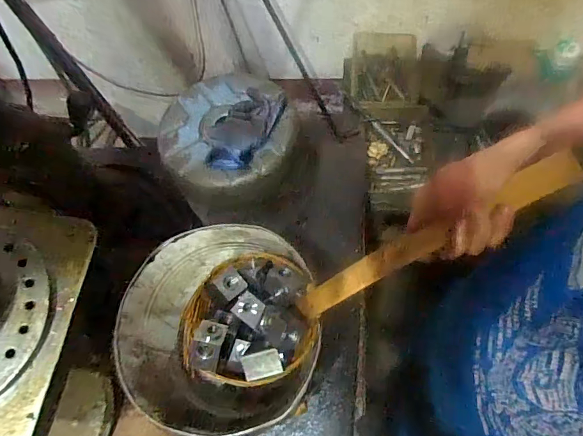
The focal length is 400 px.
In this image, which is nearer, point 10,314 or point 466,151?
point 10,314

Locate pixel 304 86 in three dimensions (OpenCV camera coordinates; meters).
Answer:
(0.052, -0.483, 1.472)

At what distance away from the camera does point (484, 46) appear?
3.422 ft

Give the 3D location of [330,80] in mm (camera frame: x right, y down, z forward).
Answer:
(144, -502, 1449)

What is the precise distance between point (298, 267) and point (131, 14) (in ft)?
2.614

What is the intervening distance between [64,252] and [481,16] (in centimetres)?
121.7

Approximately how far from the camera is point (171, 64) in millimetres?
1104

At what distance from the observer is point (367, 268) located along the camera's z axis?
0.392 meters

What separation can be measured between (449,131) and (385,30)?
465 millimetres

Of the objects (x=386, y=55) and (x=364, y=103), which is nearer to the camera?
(x=364, y=103)

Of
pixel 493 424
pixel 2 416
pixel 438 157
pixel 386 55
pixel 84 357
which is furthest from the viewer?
pixel 386 55

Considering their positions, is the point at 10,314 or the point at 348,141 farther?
the point at 348,141

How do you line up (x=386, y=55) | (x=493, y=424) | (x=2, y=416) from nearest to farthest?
(x=493, y=424) < (x=2, y=416) < (x=386, y=55)

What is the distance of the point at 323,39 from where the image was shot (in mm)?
1297

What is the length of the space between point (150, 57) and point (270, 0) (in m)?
0.385

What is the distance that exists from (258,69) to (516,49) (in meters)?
0.808

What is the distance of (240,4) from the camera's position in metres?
1.183

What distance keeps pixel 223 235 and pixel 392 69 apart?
86.8 centimetres

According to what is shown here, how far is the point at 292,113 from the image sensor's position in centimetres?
153.4

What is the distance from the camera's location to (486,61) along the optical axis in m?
1.059

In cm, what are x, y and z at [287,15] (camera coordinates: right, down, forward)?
(-0.9, -61.4, 122.0)

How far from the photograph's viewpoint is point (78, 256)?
487 millimetres

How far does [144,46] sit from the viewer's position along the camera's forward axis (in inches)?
41.09
